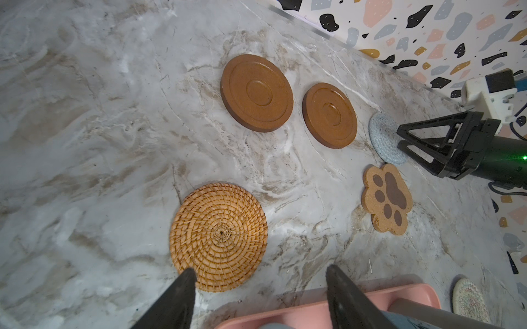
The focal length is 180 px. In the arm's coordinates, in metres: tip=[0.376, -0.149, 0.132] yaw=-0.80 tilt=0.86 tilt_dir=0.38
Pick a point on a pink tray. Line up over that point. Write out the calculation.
Pink tray: at (304, 317)
Spot straight below the gripper: (216, 254)
Gap right in the picture ≈ 0.109 m
Gap up in the picture ≈ -0.069 m
Picture right, in the arm's axes = (cos(yaw), sin(yaw)) = (cos(-0.80), sin(-0.80)) = (0.697, -0.717)
Picture up, in the arm's axes = (-sin(yaw), cos(yaw)) = (0.717, 0.697)
Move = gap right × picture right + gap up × picture up = 0.109 × (0.697, -0.717) + (-0.069) × (0.717, 0.697) = (0.026, -0.126) m
Target = tip + move = (0.376, -0.149) + (0.026, -0.126) = (0.402, -0.275) m
Distance to move = √(0.026² + (-0.126)²) = 0.129 m
Lined up to begin with (within 0.02 m)? 0.129 ≥ 0.02, so no
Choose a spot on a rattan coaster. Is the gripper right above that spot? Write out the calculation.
Rattan coaster: at (218, 233)
Spot straight below the gripper: (216, 254)
Gap right in the picture ≈ 0.000 m
Gap up in the picture ≈ 0.020 m
Picture right, in the arm's axes = (cos(yaw), sin(yaw)) = (cos(-0.80), sin(-0.80)) = (0.697, -0.717)
Picture up, in the arm's axes = (-sin(yaw), cos(yaw)) = (0.717, 0.697)
Move = gap right × picture right + gap up × picture up = 0.000 × (0.697, -0.717) + 0.020 × (0.717, 0.697) = (0.014, 0.014) m
Target = tip + move = (0.376, -0.149) + (0.014, 0.014) = (0.390, -0.135) m
Distance to move = √(0.014² + 0.014²) = 0.01980 m
Lined up (within 0.02 m)? 0.01980 < 0.02, so yes
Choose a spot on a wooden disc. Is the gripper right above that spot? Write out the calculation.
Wooden disc: at (255, 88)
Spot straight below the gripper: (216, 254)
Gap right in the picture ≈ 0.038 m
Gap up in the picture ≈ 0.203 m
Picture right, in the arm's axes = (cos(yaw), sin(yaw)) = (cos(-0.80), sin(-0.80)) = (0.697, -0.717)
Picture up, in the arm's axes = (-sin(yaw), cos(yaw)) = (0.717, 0.697)
Move = gap right × picture right + gap up × picture up = 0.038 × (0.697, -0.717) + 0.203 × (0.717, 0.697) = (0.172, 0.114) m
Target = tip + move = (0.376, -0.149) + (0.172, 0.114) = (0.548, -0.035) m
Distance to move = √(0.172² + 0.114²) = 0.206 m
Lined up (within 0.02 m)? 0.206 ≥ 0.02, so no
